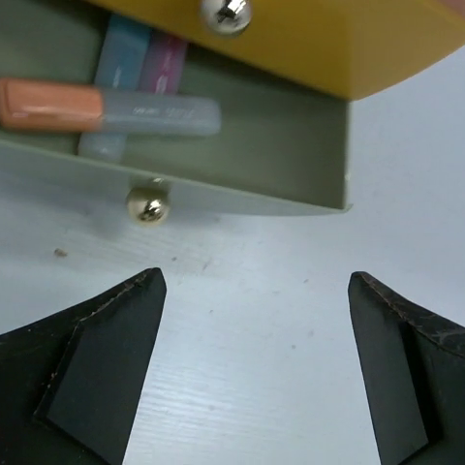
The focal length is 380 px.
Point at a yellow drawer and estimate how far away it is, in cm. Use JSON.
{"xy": [353, 39], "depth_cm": 17.1}
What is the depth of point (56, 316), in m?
0.10
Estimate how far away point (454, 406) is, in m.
0.06
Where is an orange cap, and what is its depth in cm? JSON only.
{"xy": [53, 105], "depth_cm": 18.8}
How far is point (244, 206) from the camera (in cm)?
22.6
